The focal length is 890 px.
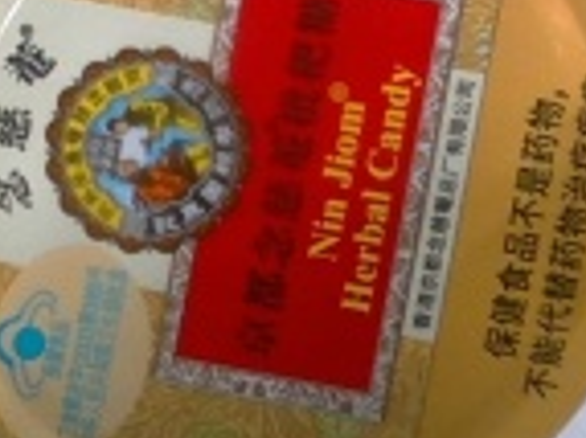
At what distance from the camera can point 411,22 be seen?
0.081m

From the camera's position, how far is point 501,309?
86mm

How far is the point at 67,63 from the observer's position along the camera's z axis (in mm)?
79

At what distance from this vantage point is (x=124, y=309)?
8.3cm

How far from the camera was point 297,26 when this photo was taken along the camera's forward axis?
0.080m

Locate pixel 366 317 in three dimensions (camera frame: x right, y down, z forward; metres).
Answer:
(0.007, 0.009, 0.085)

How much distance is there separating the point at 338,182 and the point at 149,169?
17 millimetres

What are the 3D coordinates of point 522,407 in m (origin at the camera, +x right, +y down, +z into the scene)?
(0.021, 0.017, 0.088)

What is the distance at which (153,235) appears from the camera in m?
0.082

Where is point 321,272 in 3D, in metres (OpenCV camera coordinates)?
(0.002, 0.005, 0.084)

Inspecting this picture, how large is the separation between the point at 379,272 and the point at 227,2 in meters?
0.029

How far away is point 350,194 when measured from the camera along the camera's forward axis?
8.3 cm

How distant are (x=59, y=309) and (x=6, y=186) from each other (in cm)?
1.3

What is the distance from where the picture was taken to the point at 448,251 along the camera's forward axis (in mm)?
84

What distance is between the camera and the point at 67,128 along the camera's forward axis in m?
0.080

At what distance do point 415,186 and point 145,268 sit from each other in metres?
0.026

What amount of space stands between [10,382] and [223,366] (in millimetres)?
21
